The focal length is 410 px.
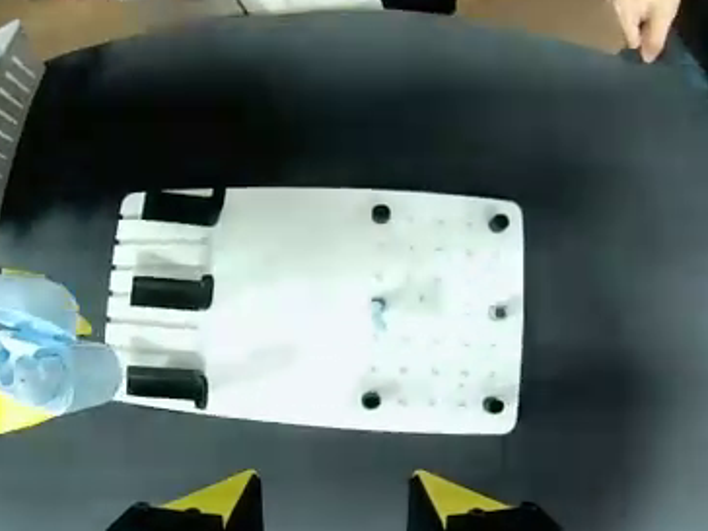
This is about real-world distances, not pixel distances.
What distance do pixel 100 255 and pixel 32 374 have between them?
0.222m

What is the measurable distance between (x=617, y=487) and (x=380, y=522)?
0.190 m

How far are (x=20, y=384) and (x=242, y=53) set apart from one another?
0.315 meters

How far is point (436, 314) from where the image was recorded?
0.857 ft

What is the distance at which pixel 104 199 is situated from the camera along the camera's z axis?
0.295 m

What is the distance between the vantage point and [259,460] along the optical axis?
0.824 feet

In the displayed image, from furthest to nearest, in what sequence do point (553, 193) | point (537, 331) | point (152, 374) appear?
point (553, 193) > point (537, 331) > point (152, 374)

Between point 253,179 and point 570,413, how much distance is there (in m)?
0.284

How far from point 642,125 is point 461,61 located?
0.580 feet

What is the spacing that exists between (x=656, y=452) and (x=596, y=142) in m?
0.258

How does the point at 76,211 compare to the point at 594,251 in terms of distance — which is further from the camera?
the point at 76,211

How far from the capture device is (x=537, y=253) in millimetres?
274

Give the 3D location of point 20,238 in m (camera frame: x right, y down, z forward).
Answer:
(-0.310, -0.041, 0.294)

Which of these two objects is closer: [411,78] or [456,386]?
[456,386]

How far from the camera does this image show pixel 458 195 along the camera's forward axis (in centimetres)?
27.8

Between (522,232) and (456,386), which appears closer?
(456,386)

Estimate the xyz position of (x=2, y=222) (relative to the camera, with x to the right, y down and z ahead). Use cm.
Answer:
(-34.6, -6.1, 29.9)

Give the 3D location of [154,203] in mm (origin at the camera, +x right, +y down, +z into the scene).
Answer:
(-135, -47, 258)

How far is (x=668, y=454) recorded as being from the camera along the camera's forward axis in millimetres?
239

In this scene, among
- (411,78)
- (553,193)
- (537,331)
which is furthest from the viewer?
(411,78)

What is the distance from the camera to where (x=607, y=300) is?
0.266m

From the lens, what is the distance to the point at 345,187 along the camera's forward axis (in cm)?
28.7

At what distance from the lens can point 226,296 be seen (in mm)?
267
